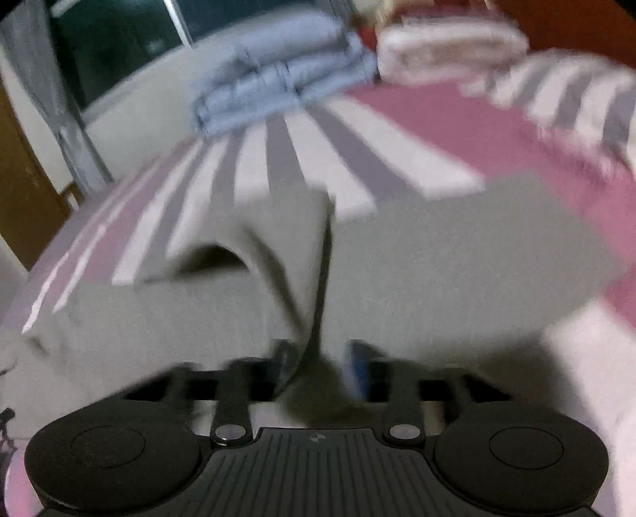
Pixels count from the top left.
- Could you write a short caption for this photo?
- A black gripper over grey fabric on a striped bed.
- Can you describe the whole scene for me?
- A grey cloth is spread out with a raised fold on a bed covered in pink, white and greyish-purple stripes, with a black gripper in the foreground. Folded bedding, including a light-blue stack, sits at the far side of the bed. Behind it are a dark window, a grey curtain and something brown at the left edge.
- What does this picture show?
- A black two-fingered gripper is held over a bed where a grey piece of fabric lies partly folded on a striped cover.
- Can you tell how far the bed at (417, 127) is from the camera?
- 36.5 cm
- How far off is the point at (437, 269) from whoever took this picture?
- 17.5 cm
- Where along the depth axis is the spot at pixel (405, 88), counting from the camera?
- 56.8 cm
